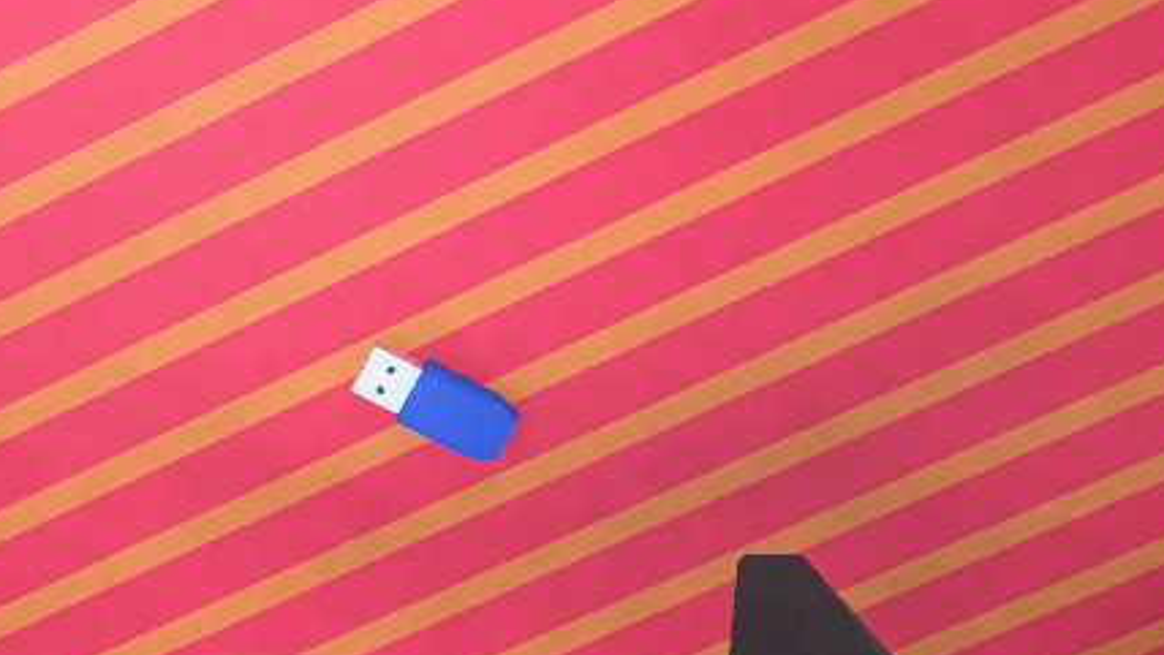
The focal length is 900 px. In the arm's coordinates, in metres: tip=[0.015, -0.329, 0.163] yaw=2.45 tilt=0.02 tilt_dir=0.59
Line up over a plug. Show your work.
Plug: pixel (436, 403)
Spot straight below the gripper: (392, 397)
Gap right in the picture ≈ 0.011 m
Gap up in the picture ≈ 0.000 m
Picture right, in the arm's axes = (cos(yaw), sin(yaw)) = (cos(2.45), sin(2.45)) = (-0.770, 0.638)
Picture up, in the arm's axes = (-sin(yaw), cos(yaw)) = (-0.638, -0.770)
Move = gap right × picture right + gap up × picture up = 0.011 × (-0.770, 0.638) + 0.000 × (-0.638, -0.770) = (-0.008, 0.007) m
Goal = tip + move = (0.015, -0.329) + (-0.008, 0.007) = (0.007, -0.322) m
Length of the move = √((-0.008)² + 0.007²) = 0.011 m
Already lined up (within 0.02 m)? 0.011 < 0.02, so yes
